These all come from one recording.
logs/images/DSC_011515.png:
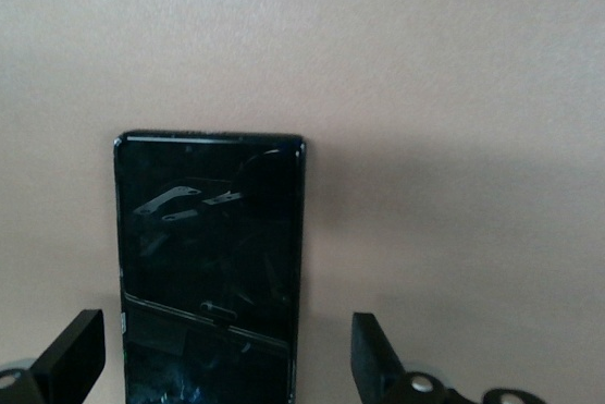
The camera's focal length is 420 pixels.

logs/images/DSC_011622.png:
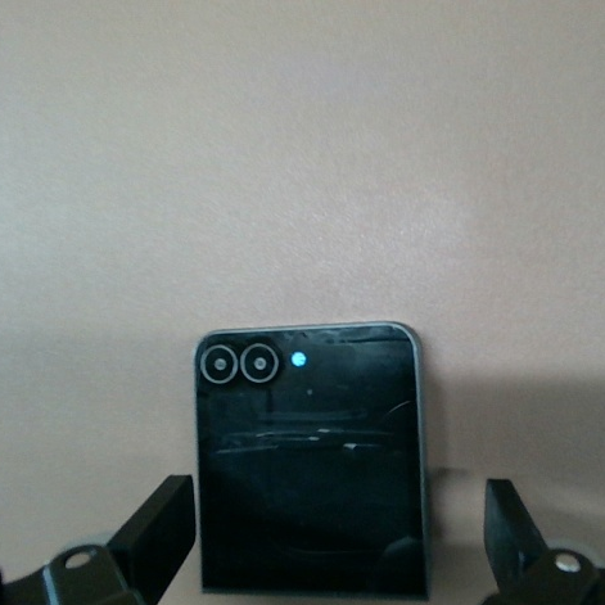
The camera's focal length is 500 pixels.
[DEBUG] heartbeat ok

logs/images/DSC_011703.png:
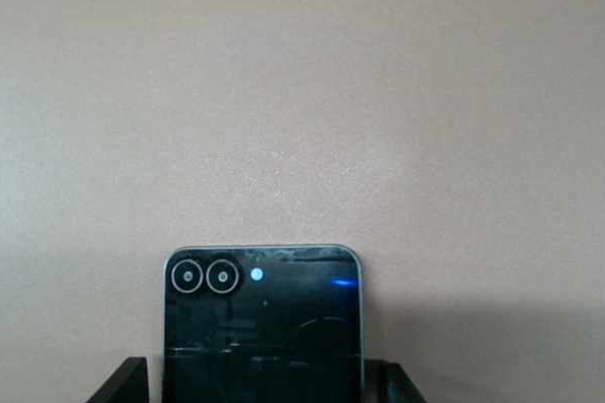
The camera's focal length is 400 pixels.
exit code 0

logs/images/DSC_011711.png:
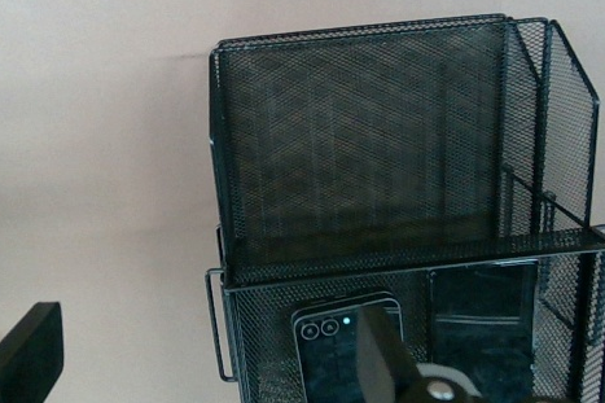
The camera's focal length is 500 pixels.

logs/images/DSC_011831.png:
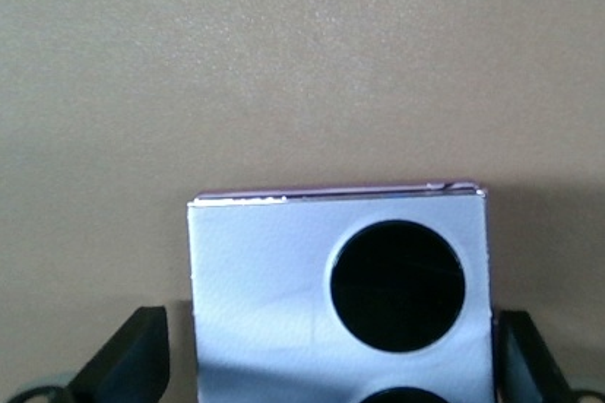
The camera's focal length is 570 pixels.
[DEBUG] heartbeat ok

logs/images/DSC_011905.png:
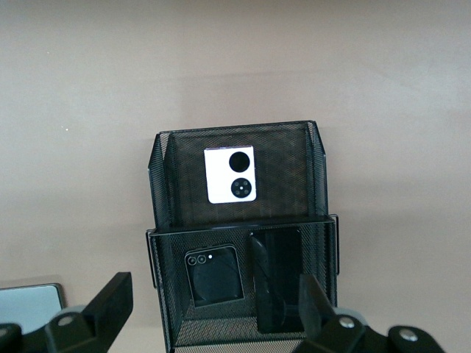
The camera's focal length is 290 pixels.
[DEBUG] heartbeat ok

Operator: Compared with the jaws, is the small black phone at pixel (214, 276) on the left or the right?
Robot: left
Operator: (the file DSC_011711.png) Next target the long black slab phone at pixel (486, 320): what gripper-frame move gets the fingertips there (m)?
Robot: right: 0.17 m / down: 0.08 m / forward: 0.16 m
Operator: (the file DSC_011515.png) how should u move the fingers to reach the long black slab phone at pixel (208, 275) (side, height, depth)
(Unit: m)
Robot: left: 0.01 m / up: 0.02 m / forward: 0.00 m
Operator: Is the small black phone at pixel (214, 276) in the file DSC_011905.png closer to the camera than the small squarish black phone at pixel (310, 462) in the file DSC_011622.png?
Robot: no
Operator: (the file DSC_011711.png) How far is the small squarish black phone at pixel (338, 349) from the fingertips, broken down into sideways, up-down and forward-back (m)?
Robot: right: 0.07 m / down: 0.10 m / forward: 0.16 m
